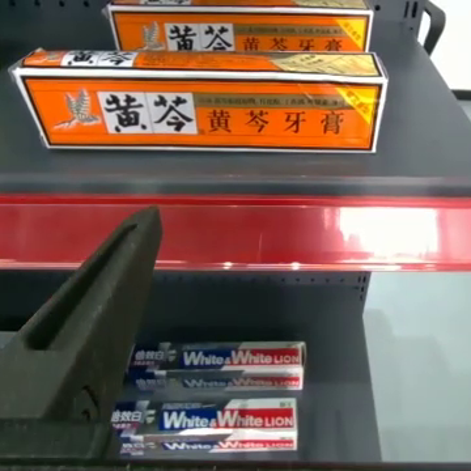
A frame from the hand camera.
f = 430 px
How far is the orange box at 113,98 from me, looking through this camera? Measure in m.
0.231 m
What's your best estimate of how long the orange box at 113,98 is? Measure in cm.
19.4 cm
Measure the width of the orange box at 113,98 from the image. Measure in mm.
52 mm
